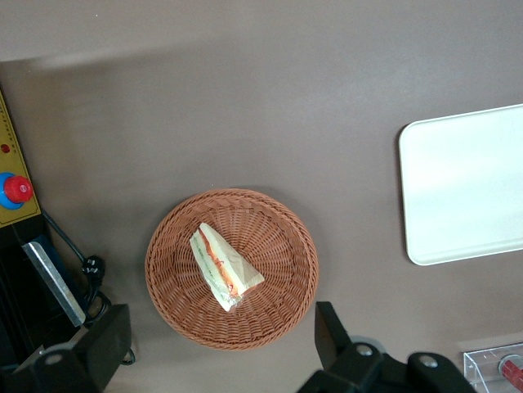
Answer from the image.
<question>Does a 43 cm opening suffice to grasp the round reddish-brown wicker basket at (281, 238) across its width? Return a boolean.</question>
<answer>True</answer>
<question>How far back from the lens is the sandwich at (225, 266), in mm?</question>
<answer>488 mm</answer>
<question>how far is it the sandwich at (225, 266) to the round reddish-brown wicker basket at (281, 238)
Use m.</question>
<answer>0.127 m</answer>
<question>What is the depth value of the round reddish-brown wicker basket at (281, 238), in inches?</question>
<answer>22.4 in</answer>
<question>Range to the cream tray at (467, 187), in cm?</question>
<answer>57.0 cm</answer>
